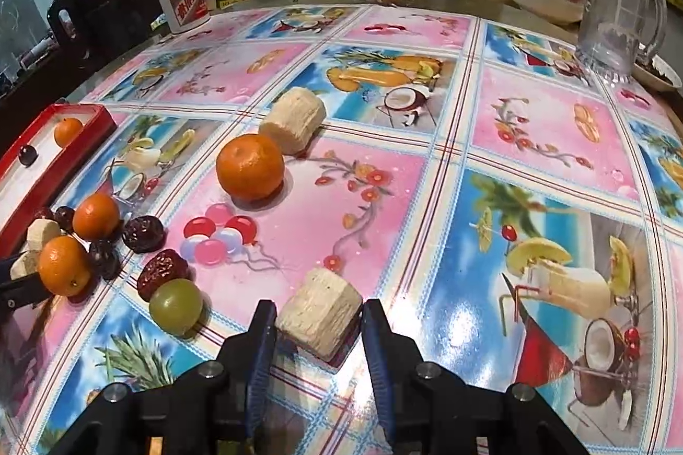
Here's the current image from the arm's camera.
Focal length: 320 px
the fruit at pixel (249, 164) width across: 3.6 centimeters
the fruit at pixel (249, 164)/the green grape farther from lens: the fruit
